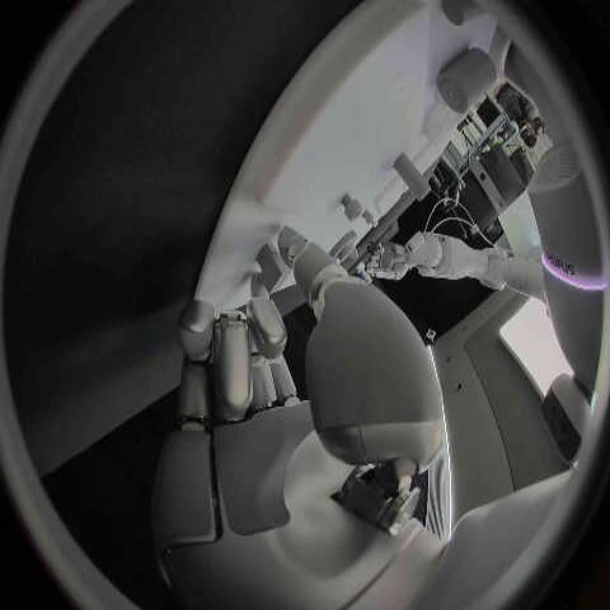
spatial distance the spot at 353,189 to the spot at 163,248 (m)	0.134
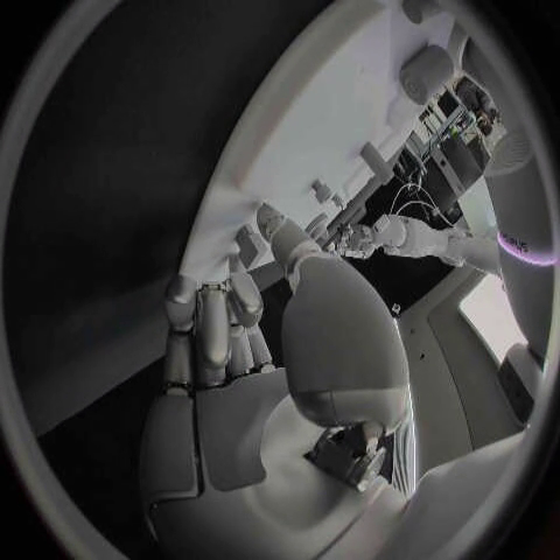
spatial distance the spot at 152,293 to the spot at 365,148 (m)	0.223
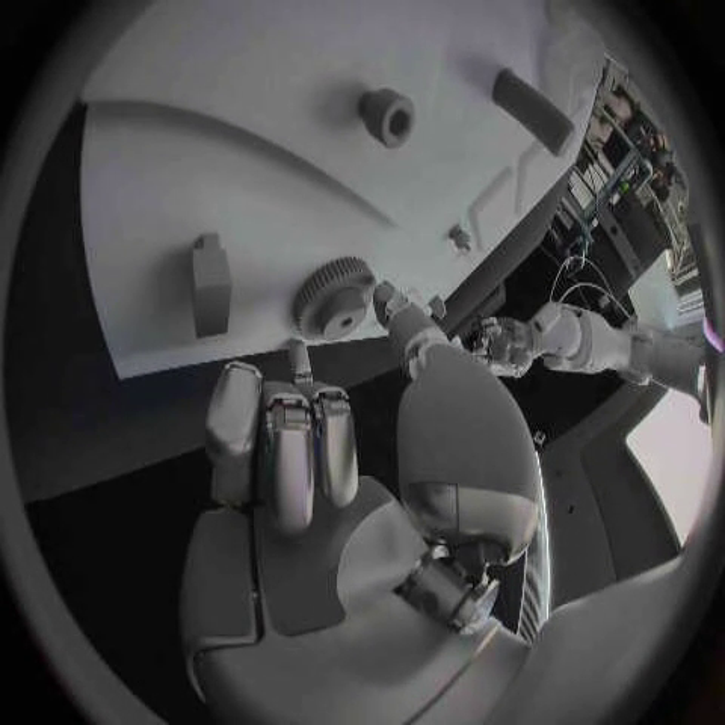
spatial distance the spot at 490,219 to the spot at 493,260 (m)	0.214
